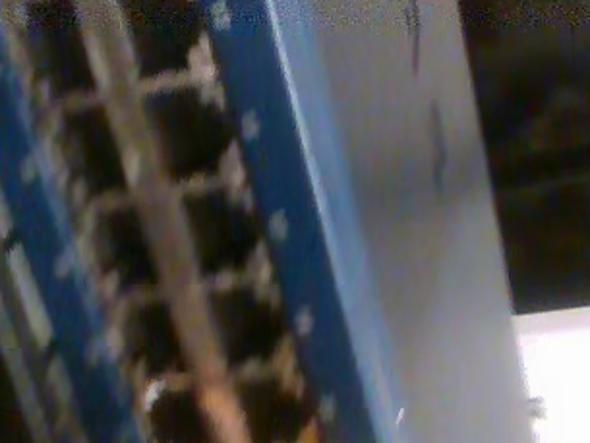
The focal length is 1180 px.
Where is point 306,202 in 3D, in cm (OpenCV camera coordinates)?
(0.2, -0.3, 15.5)

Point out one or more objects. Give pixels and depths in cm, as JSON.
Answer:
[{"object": "blue switch", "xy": [318, 238], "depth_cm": 15.6}]

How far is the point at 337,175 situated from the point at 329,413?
1.32 inches

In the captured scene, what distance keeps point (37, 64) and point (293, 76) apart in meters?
0.033

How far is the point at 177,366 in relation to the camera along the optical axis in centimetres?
16.7

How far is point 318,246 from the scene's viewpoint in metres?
0.157

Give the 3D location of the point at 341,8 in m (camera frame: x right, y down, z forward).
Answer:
(0.007, -0.032, 0.183)

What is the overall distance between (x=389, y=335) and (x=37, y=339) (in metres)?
0.052

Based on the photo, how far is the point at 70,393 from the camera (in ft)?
0.559

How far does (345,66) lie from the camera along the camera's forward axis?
179 mm

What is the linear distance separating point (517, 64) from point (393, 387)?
0.815 metres

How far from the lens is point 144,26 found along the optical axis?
15.1 cm

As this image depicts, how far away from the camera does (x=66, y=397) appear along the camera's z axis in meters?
0.170

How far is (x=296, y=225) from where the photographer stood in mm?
156

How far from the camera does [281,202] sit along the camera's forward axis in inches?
6.13
